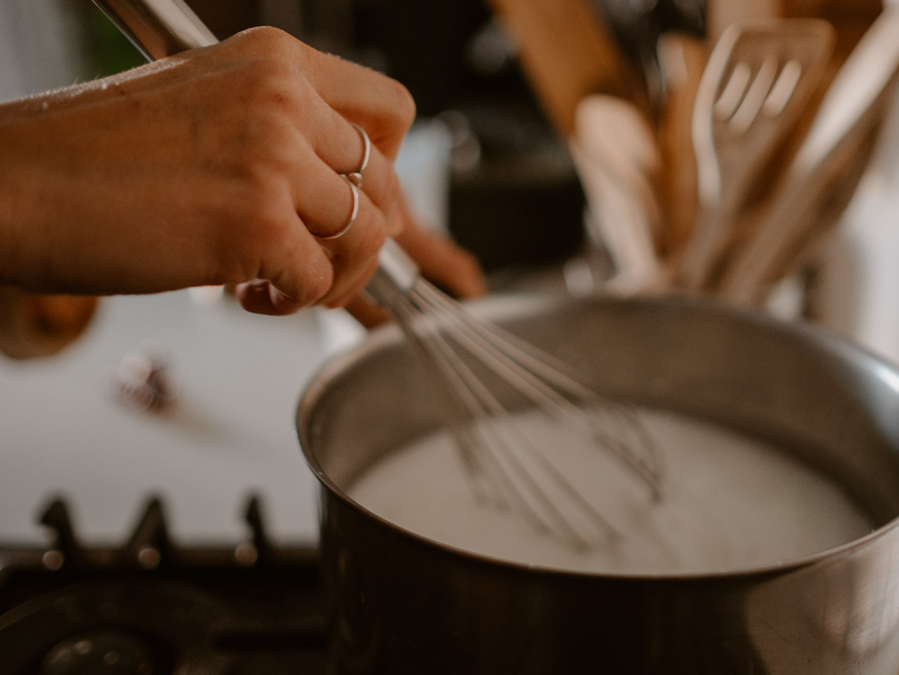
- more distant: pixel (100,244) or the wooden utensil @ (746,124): the wooden utensil @ (746,124)
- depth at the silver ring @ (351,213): 29.5 cm
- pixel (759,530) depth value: 37.3 cm
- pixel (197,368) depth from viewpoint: 59.8 cm
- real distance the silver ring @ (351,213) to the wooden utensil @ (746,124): 21.1 cm
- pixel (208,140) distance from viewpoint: 26.9 cm
